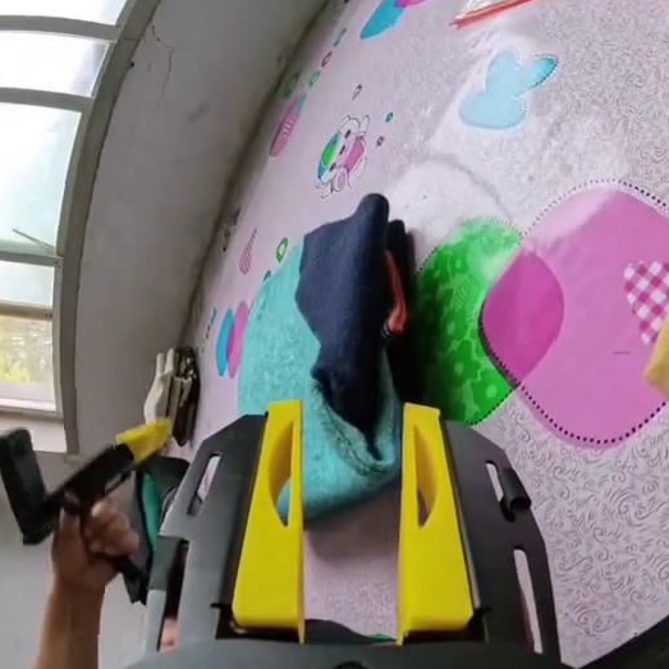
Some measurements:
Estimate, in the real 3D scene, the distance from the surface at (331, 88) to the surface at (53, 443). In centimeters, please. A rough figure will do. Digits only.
194

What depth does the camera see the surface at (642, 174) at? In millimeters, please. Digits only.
155

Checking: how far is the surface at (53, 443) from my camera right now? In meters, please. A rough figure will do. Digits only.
1.47

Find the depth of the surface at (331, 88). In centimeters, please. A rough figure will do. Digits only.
59

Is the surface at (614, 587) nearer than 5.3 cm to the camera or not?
no

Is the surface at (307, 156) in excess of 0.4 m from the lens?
yes

